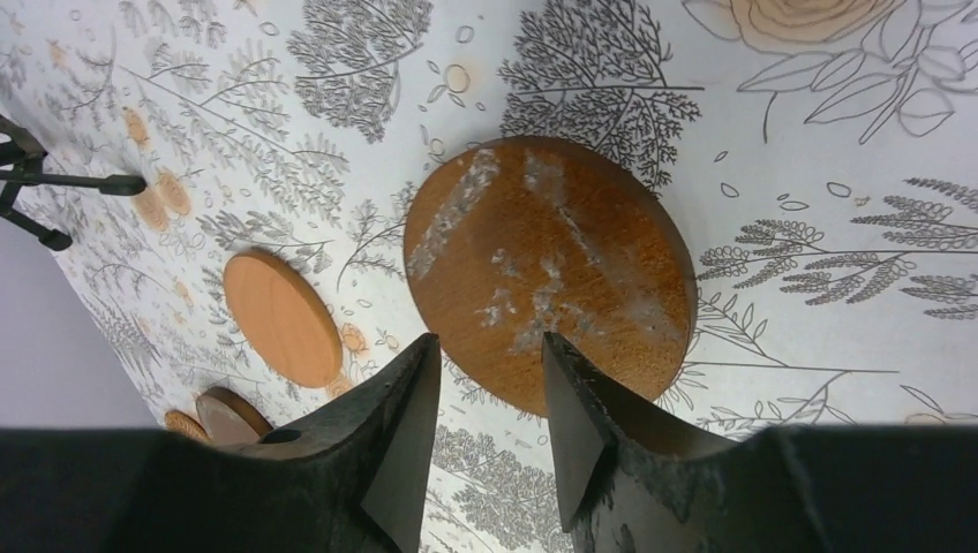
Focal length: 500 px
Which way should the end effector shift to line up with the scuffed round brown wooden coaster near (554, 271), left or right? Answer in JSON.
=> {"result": "right"}
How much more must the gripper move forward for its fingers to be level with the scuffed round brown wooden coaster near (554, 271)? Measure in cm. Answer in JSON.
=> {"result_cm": 2.6}
